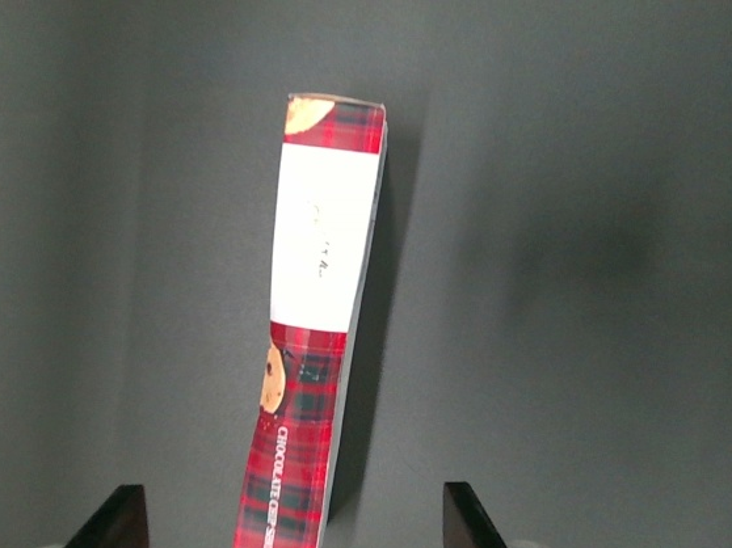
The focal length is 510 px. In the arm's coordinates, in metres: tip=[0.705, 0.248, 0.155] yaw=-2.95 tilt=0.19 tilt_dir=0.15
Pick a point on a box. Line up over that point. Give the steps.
Box: at (333, 134)
Where the gripper would land: (329, 410)
Offset right in the picture ~ 0.004 m
Offset up in the picture ~ 0.121 m
Picture right, in the arm's axes = (cos(yaw), sin(yaw)) = (cos(-2.95), sin(-2.95)) = (-0.982, -0.190)
Picture up, in the arm's axes = (-sin(yaw), cos(yaw)) = (0.190, -0.982)
Move = offset right * picture right + offset up * picture up = 0.004 * (-0.982, -0.190) + 0.121 * (0.190, -0.982) = (0.019, -0.120) m
Goal = tip + move = (0.705, 0.248) + (0.019, -0.120) = (0.724, 0.128) m
Length of the move = sqrt(0.019**2 + (-0.120)**2) = 0.121 m
Already lined up (within 0.02 m)? 0.121 >= 0.02, so no
